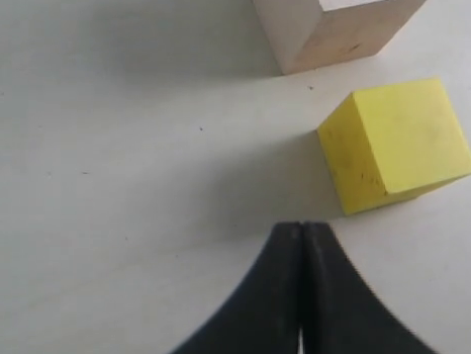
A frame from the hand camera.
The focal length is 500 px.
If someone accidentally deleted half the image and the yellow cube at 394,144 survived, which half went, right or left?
left
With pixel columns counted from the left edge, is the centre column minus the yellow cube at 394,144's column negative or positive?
negative
